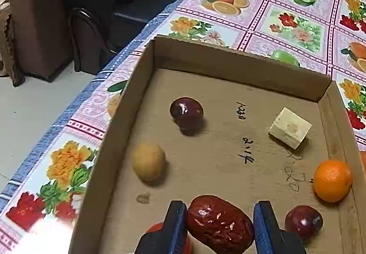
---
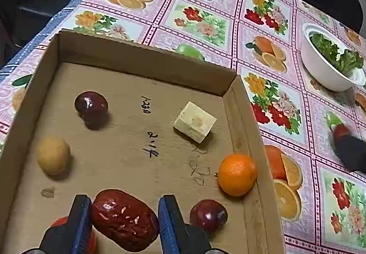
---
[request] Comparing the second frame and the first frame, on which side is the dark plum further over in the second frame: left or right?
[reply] Left.
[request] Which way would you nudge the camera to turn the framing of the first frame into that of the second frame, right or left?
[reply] Right.
